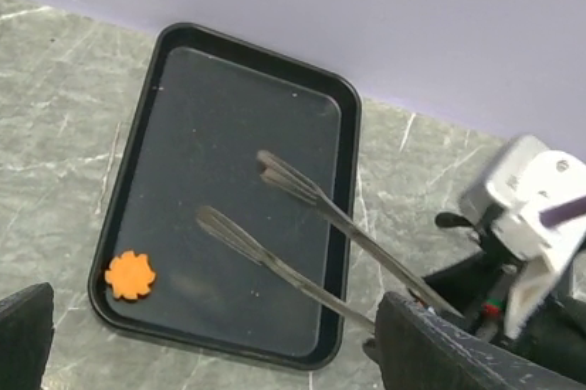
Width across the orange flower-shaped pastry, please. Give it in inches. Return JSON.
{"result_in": 1.5}

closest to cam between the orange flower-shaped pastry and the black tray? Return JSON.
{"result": "orange flower-shaped pastry"}

